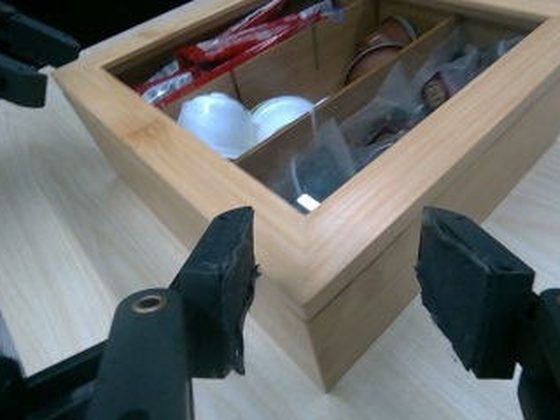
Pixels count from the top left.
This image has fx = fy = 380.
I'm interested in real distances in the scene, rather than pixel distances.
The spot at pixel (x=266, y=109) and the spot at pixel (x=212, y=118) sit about 0.038m from each other.
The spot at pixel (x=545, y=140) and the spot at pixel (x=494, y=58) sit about 0.064m from each other.
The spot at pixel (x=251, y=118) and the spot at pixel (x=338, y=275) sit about 0.130m from each other.
